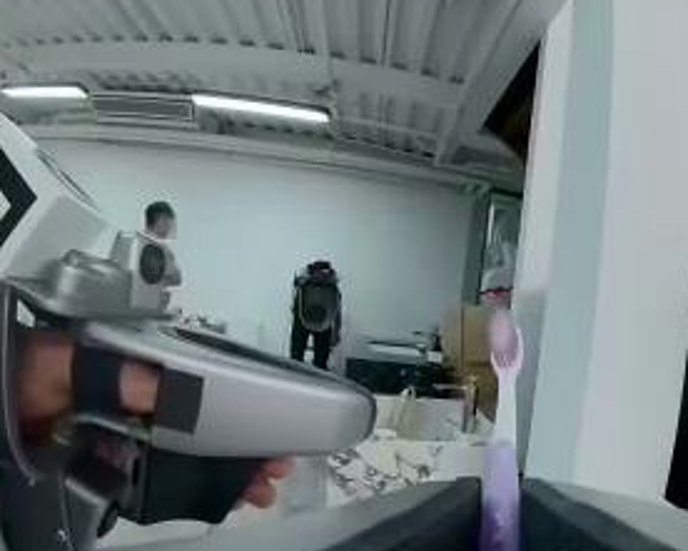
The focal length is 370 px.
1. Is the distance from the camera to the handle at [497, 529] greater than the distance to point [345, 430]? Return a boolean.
False
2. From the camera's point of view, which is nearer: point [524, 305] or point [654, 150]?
Point [654, 150] sits closer.
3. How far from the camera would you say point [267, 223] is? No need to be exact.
It's 438cm away.
